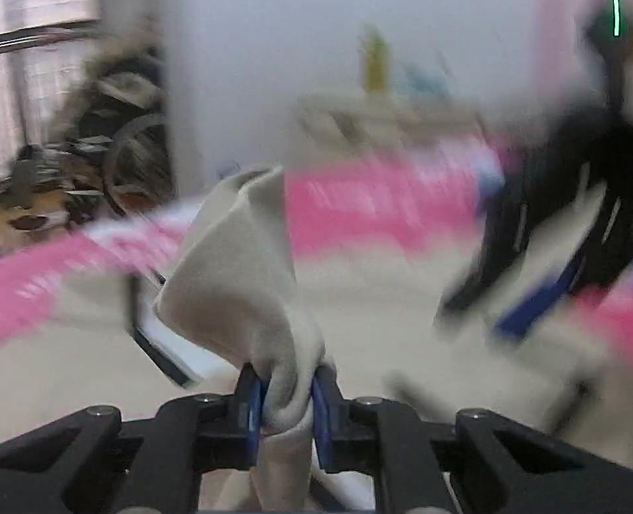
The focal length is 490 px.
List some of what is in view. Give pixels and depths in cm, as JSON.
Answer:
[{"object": "beige garment", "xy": [241, 272], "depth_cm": 11.9}]

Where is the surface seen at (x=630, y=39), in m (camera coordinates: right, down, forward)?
(0.140, -0.096, 0.171)

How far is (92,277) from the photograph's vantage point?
0.495 m

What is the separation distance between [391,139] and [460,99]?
31.3 cm

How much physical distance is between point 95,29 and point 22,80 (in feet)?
1.729

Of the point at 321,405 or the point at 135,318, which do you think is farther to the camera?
the point at 135,318

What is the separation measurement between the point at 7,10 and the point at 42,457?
3228mm

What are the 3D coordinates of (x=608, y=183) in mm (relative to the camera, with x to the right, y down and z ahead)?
(132, -33, 193)

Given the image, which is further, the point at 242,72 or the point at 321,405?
the point at 242,72

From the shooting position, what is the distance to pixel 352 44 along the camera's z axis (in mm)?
1695

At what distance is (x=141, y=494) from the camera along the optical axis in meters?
0.063

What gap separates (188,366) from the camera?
370mm

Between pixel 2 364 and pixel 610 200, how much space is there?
0.460m

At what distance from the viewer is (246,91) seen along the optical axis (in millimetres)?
1605

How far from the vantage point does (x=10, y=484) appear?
58 mm

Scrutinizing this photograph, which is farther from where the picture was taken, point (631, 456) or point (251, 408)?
point (631, 456)

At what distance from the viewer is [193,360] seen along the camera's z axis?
377 mm

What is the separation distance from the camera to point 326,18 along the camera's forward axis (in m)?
1.630
